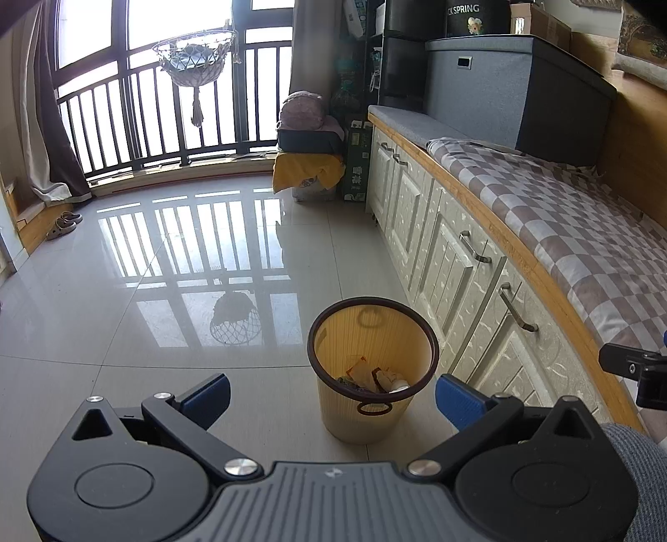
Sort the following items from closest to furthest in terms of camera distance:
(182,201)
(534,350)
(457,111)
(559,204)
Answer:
1. (534,350)
2. (559,204)
3. (457,111)
4. (182,201)

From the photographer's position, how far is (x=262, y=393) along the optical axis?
0.764m

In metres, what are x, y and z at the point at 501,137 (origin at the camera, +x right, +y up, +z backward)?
(0.455, 0.449, -0.664)

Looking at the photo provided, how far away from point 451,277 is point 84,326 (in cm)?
122.1

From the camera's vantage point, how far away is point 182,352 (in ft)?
2.768

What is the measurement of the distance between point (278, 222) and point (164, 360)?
2.825 ft

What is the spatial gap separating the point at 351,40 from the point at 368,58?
197 mm

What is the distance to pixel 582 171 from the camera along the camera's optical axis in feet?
2.067

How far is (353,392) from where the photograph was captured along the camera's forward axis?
1.600 ft

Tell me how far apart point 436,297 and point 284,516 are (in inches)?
29.92

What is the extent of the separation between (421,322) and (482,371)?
0.518ft

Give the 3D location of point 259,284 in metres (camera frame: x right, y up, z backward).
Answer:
(-0.263, 0.067, -1.085)

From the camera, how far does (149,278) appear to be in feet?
3.589

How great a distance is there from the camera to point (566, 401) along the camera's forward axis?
0.256ft

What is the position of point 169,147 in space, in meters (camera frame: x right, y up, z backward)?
(-1.138, 1.086, -1.758)

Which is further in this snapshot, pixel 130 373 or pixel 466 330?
pixel 130 373

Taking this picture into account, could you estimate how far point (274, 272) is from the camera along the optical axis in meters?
1.143

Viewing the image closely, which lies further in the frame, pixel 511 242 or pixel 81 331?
pixel 81 331

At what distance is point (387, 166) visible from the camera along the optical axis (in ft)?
3.612

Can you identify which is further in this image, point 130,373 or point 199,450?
point 130,373

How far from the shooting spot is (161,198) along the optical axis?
5.531 feet

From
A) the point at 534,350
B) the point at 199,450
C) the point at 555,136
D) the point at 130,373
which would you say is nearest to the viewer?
the point at 199,450

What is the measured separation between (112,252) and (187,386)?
0.965 metres
